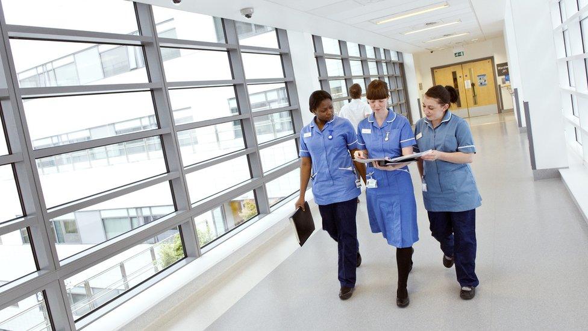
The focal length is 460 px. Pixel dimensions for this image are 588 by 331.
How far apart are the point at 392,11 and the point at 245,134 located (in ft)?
11.5

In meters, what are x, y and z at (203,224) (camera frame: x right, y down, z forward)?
(-0.98, 0.64, 4.98)

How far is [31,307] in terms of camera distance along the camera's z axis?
3172mm

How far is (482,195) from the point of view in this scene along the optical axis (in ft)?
19.2

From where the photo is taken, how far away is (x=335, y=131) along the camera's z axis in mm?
3531

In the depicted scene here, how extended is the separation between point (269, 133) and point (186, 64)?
6.18 feet

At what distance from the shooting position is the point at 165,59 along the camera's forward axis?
16.0ft

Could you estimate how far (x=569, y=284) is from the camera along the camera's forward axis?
307cm

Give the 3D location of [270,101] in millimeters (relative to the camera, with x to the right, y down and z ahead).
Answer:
(-355, -952, 6895)

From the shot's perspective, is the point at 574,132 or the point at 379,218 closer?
the point at 379,218

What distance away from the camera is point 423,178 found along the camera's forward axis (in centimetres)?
326

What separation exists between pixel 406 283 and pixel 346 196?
0.75 metres

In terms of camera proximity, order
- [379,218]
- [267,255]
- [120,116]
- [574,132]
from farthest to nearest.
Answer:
[574,132] > [267,255] > [120,116] > [379,218]

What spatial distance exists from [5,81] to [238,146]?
3084 millimetres

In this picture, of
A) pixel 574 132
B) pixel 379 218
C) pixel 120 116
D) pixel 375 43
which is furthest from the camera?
pixel 375 43

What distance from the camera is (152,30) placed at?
14.3ft

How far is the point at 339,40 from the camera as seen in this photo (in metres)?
9.80

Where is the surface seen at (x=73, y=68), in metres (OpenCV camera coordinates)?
(-1.81, -0.80, 3.80)

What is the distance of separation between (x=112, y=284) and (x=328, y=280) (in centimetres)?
181

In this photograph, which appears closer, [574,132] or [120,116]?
[120,116]

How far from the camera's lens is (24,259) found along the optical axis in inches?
124

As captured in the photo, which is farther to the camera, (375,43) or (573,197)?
(375,43)

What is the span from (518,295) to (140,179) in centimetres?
324
